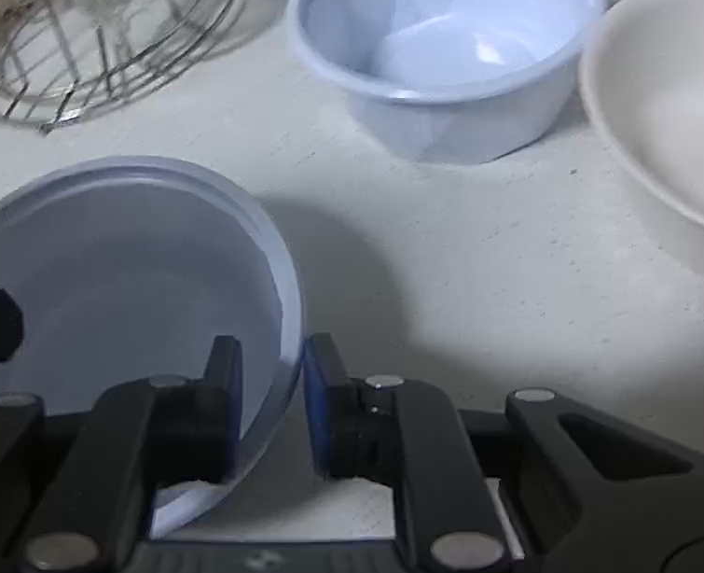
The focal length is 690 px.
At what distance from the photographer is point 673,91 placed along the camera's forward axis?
9.13 inches

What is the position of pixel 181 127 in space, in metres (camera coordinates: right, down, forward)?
(-0.074, -0.069, 0.288)

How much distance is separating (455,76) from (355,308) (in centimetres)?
11.2

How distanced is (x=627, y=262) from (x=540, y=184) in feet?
0.143

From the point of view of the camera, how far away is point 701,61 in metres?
0.225

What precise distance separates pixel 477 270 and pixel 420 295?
0.021m

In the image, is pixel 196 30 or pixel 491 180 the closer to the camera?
pixel 491 180

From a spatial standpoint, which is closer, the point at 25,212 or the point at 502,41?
the point at 25,212

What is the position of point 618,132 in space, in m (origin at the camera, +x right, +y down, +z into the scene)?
(0.085, -0.045, 0.203)

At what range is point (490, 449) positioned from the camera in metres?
0.096

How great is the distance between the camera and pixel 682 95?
0.765 ft

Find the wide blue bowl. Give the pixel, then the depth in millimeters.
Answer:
(126, 254), 191 millimeters

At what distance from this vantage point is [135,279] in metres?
0.193

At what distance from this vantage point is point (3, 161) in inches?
11.79

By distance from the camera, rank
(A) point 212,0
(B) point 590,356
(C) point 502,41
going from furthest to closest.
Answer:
(A) point 212,0
(C) point 502,41
(B) point 590,356

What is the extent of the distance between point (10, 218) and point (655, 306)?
19.4 cm

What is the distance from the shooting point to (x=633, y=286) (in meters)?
0.208

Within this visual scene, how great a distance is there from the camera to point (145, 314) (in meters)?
0.192
